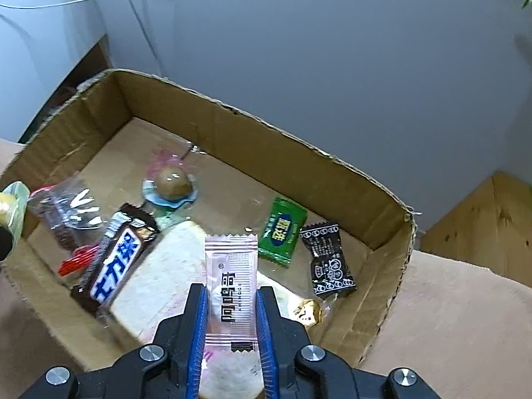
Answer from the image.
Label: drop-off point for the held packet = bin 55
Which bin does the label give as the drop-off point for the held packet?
Bin 55
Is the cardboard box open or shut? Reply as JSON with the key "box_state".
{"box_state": "open"}
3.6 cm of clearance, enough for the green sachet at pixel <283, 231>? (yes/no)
yes
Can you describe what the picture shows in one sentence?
A black and blue gripper holds a pale pink packet over a cardboard box containing several wrapped snacks, including a green packet and a black one.
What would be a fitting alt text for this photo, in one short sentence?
A gripper holds a small wrapped packet above a box of assorted treats.
